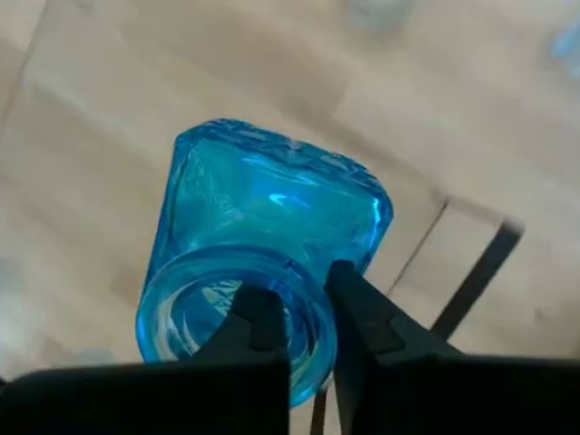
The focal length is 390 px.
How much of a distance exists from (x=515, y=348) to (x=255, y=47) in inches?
14.69

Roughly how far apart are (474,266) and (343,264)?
310 millimetres

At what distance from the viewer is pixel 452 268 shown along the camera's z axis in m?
0.371

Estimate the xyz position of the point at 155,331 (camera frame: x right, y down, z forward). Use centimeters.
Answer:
(-3.2, 2.7, 9.2)

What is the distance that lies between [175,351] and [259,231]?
0.036 metres

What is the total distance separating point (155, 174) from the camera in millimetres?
402

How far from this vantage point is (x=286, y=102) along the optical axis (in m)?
0.372

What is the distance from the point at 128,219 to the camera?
417 mm

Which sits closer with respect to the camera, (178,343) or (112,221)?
(178,343)

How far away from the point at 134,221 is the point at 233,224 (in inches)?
13.74

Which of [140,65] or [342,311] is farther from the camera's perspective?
[140,65]

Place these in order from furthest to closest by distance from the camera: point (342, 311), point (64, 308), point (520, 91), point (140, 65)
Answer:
1. point (64, 308)
2. point (140, 65)
3. point (520, 91)
4. point (342, 311)

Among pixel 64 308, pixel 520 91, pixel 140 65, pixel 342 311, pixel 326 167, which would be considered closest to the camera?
pixel 342 311

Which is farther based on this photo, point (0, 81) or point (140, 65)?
point (0, 81)

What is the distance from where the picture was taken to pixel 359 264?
4.34 inches

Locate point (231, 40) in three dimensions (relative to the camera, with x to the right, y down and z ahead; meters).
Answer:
(-0.057, -0.171, 0.374)

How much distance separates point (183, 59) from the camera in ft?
1.233

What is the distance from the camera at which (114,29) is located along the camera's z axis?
38.2 cm

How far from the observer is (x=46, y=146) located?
16.53 inches

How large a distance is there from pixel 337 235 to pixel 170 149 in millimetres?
326

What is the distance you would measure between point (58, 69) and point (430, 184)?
0.395 meters

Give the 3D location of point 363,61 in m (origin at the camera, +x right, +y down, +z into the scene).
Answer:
(0.066, -0.142, 0.358)

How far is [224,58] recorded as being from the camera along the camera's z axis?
377 millimetres
